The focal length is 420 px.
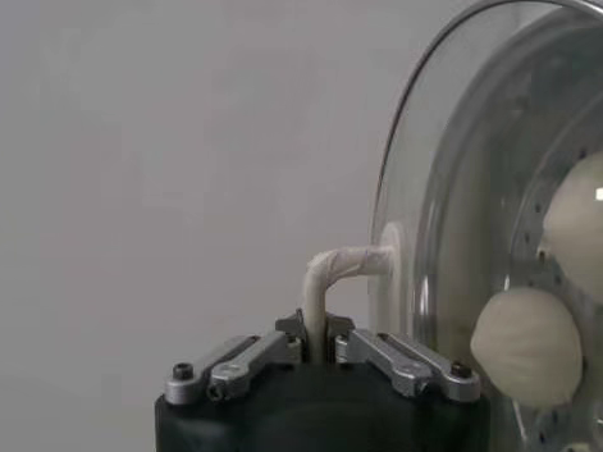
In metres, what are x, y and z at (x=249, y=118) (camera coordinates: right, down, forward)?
(-0.066, -0.133, 0.521)

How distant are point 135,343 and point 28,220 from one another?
0.193 m

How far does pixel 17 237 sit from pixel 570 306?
54.7cm

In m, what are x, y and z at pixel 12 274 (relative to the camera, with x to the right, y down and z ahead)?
(-0.339, 0.057, 0.479)

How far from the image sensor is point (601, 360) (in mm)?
232

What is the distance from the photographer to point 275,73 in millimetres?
529

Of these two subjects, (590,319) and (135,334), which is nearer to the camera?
(590,319)

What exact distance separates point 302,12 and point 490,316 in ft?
1.460

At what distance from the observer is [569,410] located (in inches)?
9.94

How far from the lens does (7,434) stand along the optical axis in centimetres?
46.5

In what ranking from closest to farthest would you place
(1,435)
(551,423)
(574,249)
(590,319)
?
(574,249)
(590,319)
(551,423)
(1,435)

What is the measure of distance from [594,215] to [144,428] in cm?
49.2

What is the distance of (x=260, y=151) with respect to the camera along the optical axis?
51.9 centimetres

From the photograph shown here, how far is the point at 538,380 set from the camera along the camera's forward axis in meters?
0.249

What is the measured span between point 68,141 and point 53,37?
13.4 cm

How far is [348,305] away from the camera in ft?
1.698

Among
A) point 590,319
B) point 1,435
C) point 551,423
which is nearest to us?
point 590,319

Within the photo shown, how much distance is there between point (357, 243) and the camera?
0.523 metres

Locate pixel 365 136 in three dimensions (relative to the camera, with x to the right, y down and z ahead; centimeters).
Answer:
(8.0, -11.3, 53.5)

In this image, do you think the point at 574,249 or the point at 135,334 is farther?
the point at 135,334

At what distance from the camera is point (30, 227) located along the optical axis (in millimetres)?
485

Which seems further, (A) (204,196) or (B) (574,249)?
(A) (204,196)

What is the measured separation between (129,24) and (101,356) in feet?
1.331
